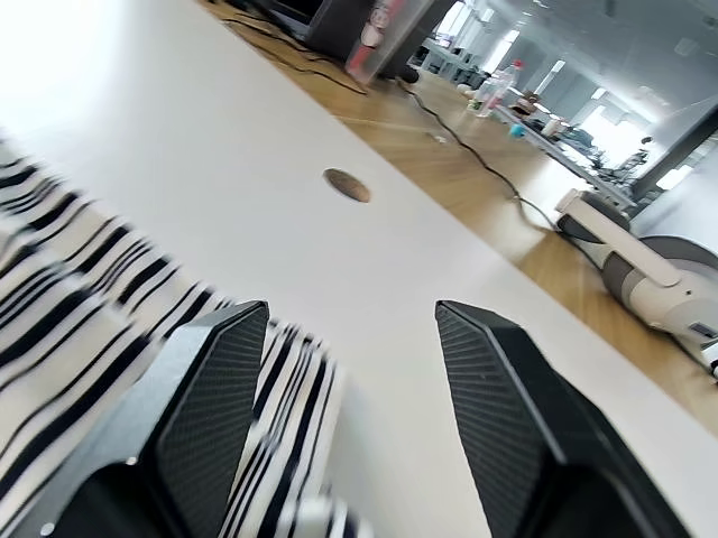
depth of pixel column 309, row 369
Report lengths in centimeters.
16.1
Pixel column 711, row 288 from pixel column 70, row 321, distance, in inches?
23.7
